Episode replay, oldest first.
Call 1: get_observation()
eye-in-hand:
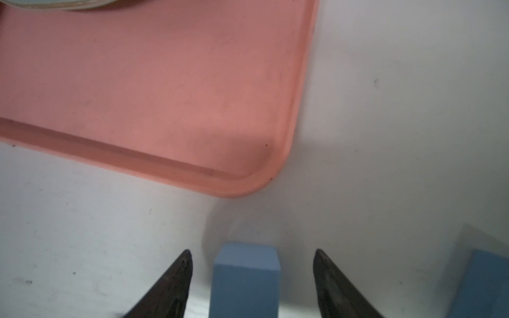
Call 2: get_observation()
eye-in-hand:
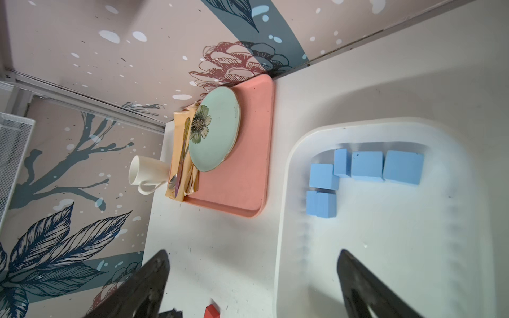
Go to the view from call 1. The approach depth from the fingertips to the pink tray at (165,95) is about 5.7 cm.
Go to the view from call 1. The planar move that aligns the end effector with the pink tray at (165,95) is 5.8 cm to the left and 6.9 cm up.
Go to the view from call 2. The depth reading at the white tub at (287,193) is 22.6 cm.
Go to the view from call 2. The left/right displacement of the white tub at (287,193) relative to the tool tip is 4.2 cm to the right.
